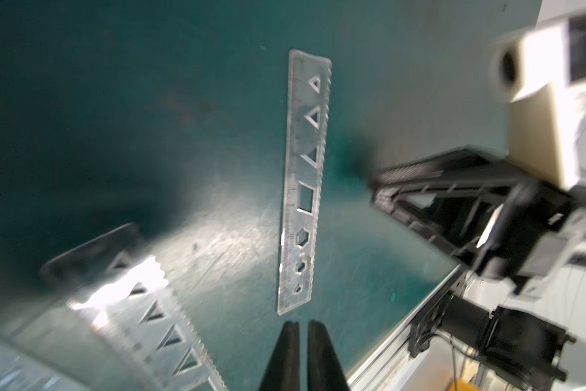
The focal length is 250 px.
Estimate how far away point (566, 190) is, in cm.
14.0
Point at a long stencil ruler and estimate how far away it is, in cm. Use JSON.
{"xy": [309, 68], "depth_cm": 14.4}
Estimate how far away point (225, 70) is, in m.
0.115
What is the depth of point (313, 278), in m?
0.190
